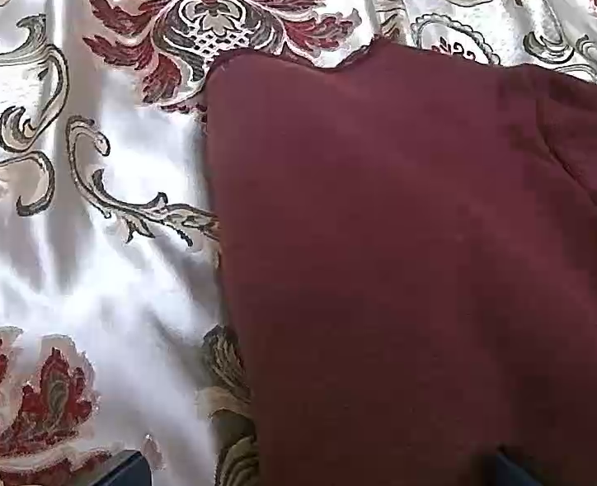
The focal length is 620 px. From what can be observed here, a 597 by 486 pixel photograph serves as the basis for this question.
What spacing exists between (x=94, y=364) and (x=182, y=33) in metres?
0.208

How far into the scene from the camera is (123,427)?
0.623 feet

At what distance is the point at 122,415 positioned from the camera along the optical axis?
19.3cm

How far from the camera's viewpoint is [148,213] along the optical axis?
0.264 metres

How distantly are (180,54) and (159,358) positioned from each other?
0.616 feet

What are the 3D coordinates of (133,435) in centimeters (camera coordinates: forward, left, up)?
(18.9, 5.4, -6.1)

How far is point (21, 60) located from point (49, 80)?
1.16 inches

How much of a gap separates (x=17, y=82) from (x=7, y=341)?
15.0cm

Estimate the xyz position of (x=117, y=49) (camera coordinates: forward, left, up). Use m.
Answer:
(0.319, 0.099, 0.107)

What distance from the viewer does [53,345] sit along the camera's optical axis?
205 millimetres

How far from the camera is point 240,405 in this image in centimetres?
20.6

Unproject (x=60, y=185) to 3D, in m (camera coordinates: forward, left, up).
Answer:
(0.257, 0.104, 0.027)

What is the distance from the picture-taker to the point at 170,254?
0.249 m

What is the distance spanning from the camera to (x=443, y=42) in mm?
398

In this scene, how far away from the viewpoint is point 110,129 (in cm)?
28.8

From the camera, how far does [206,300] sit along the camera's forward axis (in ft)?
0.772
